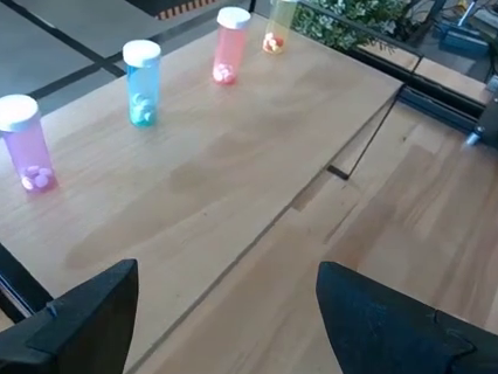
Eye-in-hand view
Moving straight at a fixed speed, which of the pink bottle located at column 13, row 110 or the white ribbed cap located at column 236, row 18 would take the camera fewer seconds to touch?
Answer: the pink bottle
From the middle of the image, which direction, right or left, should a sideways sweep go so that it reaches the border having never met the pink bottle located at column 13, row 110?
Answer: right
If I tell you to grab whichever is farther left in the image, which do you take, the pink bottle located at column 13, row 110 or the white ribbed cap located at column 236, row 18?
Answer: the pink bottle
